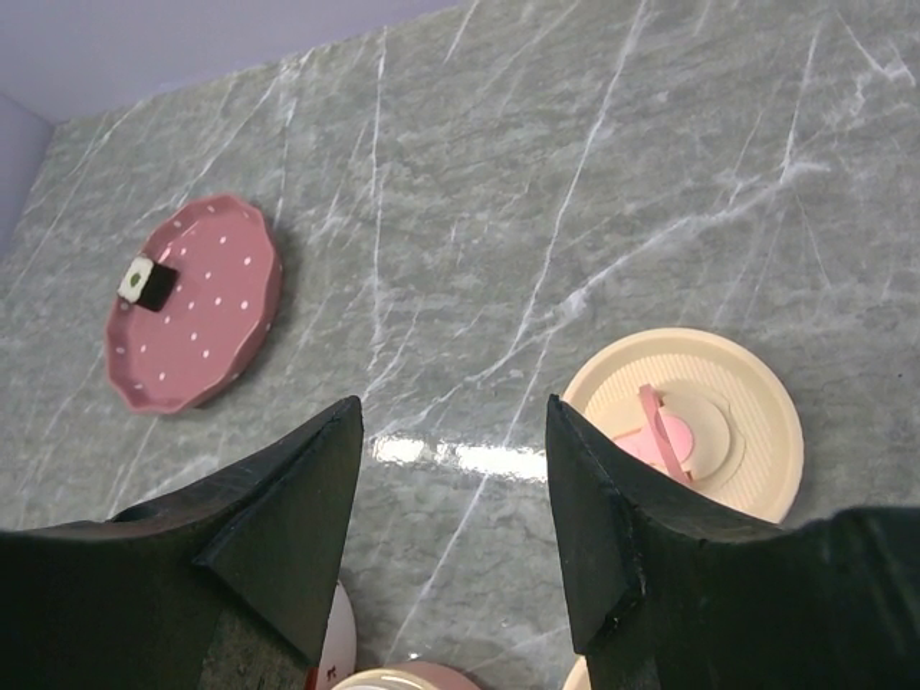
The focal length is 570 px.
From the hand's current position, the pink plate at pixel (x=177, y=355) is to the left.
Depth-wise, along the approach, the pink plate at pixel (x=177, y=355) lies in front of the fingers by 0.21 m.
